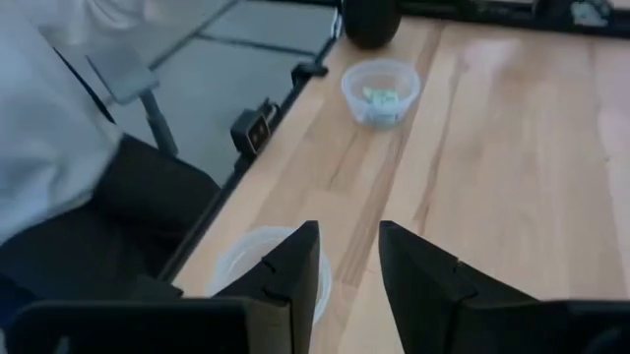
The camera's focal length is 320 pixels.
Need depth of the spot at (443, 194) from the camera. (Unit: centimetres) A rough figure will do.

38 centimetres

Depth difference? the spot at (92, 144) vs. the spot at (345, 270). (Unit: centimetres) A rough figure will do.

35 centimetres

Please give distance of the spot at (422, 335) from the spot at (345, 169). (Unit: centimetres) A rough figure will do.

35 centimetres

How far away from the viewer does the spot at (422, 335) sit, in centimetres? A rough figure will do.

7 centimetres

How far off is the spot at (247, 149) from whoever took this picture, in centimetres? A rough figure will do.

42 centimetres

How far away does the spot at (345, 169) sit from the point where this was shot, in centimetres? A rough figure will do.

41 centimetres

